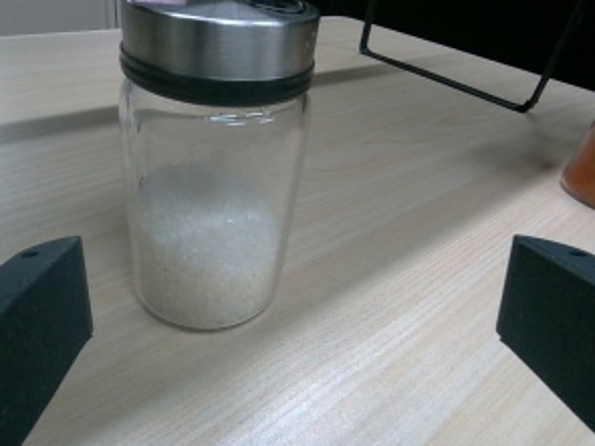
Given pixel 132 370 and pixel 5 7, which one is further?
pixel 5 7

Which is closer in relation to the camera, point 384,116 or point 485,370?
point 485,370

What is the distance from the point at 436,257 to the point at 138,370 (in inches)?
5.06

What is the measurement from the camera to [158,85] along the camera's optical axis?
9.9 cm

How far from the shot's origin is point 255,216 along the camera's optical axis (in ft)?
0.399

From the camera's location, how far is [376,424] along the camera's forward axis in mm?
125

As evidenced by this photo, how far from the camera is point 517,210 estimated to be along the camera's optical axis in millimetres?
238

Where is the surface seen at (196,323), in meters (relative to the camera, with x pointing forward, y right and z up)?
(0.138, -0.032, -0.032)

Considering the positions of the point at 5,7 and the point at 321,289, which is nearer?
the point at 321,289

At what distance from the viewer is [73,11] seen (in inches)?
55.49

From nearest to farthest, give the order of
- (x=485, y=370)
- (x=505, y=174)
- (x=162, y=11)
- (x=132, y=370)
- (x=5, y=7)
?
1. (x=162, y=11)
2. (x=132, y=370)
3. (x=485, y=370)
4. (x=505, y=174)
5. (x=5, y=7)

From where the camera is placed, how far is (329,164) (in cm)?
24.8

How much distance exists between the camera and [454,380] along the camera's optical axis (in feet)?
0.466

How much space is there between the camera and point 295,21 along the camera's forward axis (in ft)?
0.317

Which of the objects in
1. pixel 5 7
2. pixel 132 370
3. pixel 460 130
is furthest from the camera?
pixel 5 7

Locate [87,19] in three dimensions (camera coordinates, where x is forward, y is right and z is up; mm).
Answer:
(1453, -732, 713)

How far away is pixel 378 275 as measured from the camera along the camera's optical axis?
6.97 inches

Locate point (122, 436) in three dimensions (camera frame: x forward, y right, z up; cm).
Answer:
(10.9, -4.5, -5.5)

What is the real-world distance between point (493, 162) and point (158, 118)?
0.781 ft

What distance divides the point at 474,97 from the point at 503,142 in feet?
0.323

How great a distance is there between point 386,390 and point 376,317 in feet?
0.095

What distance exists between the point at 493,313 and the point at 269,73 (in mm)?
126

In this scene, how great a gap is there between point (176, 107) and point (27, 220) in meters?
0.110
